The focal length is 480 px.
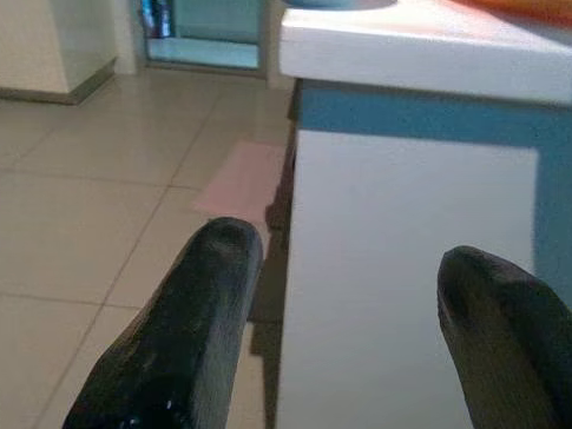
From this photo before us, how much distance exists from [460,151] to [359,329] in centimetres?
21.6

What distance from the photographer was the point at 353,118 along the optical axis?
0.358m

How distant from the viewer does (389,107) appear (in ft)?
1.145

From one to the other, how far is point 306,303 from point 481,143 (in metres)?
0.224

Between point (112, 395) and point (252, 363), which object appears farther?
point (252, 363)

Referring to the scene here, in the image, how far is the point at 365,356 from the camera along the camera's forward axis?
0.513 meters

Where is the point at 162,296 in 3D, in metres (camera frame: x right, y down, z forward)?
(-0.019, 0.012, 0.073)

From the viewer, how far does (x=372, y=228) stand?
0.417 m

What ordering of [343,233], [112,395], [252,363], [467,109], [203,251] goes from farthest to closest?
[252,363] → [343,233] → [467,109] → [203,251] → [112,395]

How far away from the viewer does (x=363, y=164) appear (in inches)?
15.02

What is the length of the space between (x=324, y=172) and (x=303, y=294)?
0.138 meters

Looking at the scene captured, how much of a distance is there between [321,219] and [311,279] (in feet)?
0.233

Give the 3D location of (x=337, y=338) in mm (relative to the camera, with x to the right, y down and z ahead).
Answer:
(55, 131, 501)

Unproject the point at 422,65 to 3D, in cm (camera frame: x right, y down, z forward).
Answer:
(9.2, -10.0, 31.9)

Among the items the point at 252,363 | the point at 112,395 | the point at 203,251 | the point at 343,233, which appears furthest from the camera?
the point at 252,363

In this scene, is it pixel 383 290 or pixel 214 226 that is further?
pixel 383 290

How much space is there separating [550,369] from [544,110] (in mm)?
333

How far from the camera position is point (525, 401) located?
6.5 centimetres

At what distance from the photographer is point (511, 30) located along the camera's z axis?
33.7cm

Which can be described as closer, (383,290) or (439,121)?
(439,121)

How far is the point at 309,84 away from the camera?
1.136 feet

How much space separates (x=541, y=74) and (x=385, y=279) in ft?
0.722

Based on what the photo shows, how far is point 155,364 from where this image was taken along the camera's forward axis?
0.204 ft
